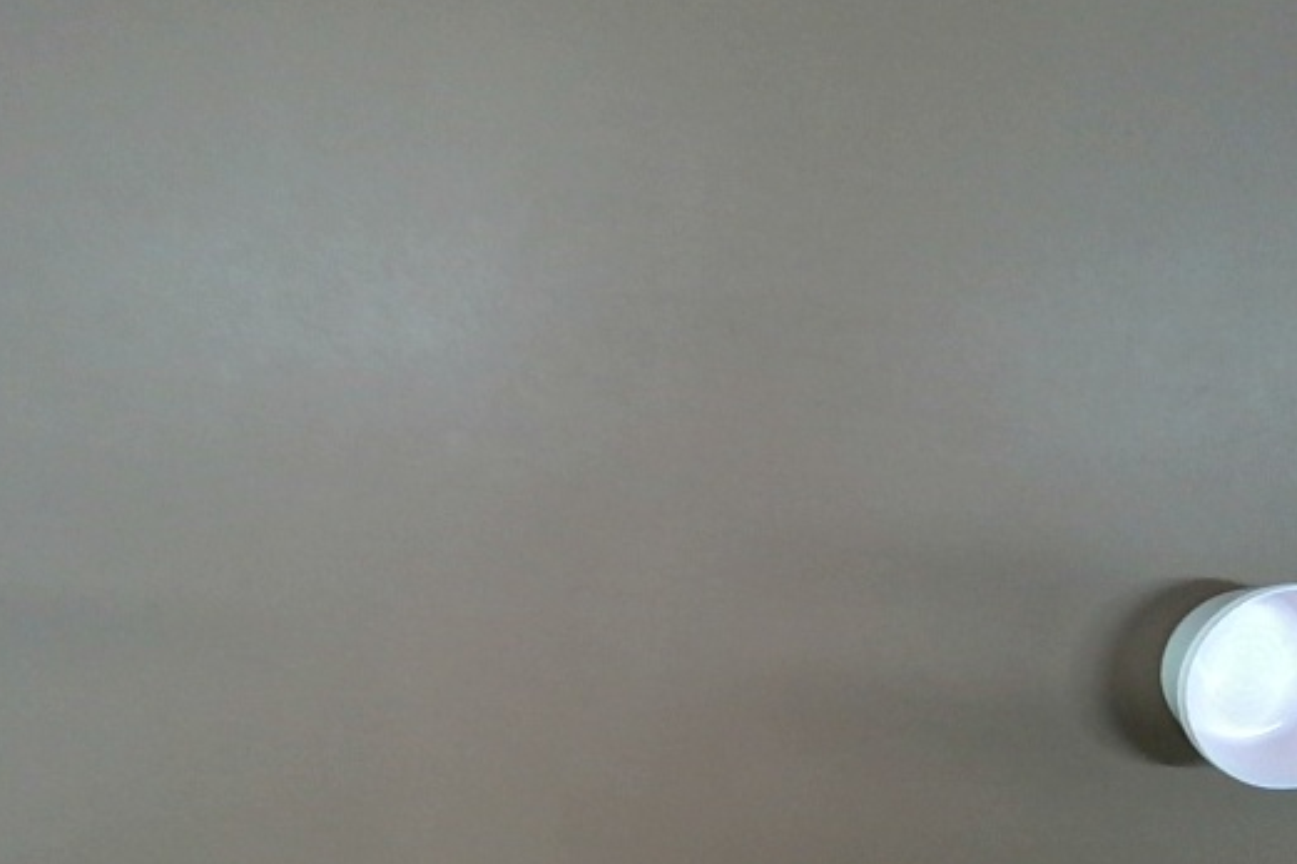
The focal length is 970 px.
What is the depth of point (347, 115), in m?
0.56
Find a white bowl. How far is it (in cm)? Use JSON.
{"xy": [1283, 673], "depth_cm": 56.3}
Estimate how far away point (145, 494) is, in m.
0.60
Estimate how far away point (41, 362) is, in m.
0.59
